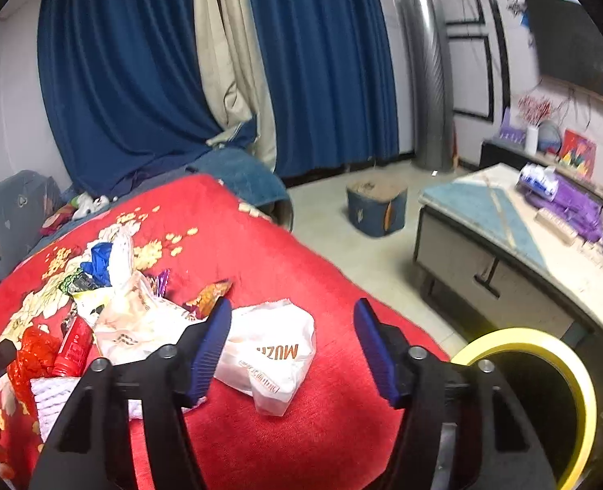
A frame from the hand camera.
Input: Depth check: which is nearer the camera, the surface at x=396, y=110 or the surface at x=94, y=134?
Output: The surface at x=94, y=134
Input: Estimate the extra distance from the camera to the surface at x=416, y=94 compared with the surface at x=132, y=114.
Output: About 0.55 metres
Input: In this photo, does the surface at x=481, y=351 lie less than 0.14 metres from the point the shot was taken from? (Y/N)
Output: N
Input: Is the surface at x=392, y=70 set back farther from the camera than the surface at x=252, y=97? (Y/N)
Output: Y
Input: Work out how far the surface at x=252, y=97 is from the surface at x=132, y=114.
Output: About 0.83 metres
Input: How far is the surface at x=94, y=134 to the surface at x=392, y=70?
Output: About 2.31 metres
